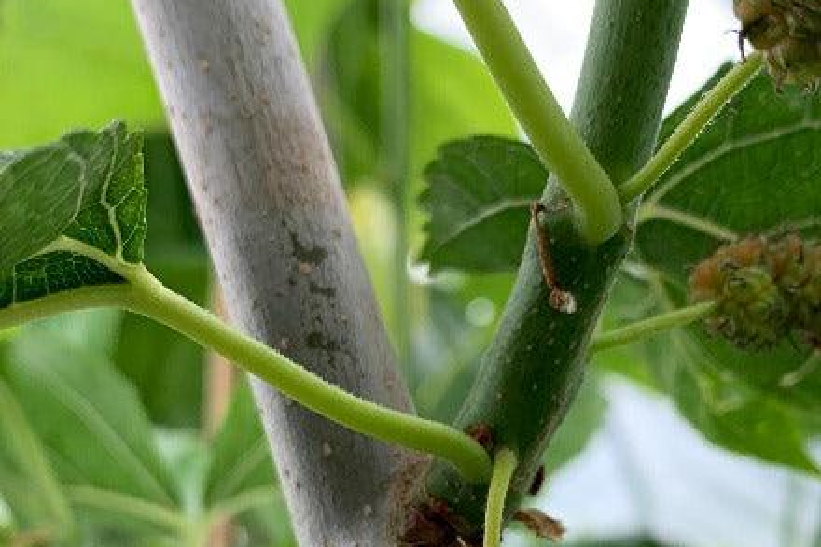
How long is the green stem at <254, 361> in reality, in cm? 4.4 cm
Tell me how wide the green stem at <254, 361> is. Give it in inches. 0.1 in
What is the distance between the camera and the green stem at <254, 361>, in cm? 20.7 cm
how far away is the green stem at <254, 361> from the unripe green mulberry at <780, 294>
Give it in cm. 5.6 cm
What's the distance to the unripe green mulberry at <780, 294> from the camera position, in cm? 23.4 cm
